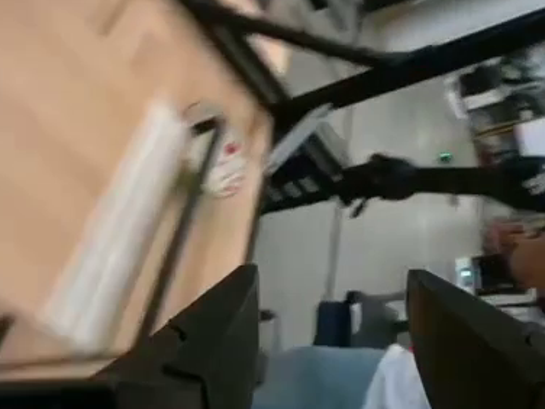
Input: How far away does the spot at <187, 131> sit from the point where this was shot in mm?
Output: 421 millimetres
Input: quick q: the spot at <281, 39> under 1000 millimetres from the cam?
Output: Yes
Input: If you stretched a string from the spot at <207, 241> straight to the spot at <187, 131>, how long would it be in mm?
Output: 311 millimetres
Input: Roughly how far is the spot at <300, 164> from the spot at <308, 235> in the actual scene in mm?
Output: 1146 millimetres
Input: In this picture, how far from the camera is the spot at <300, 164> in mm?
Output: 1170 millimetres
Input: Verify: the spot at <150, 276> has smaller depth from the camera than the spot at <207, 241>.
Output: Yes
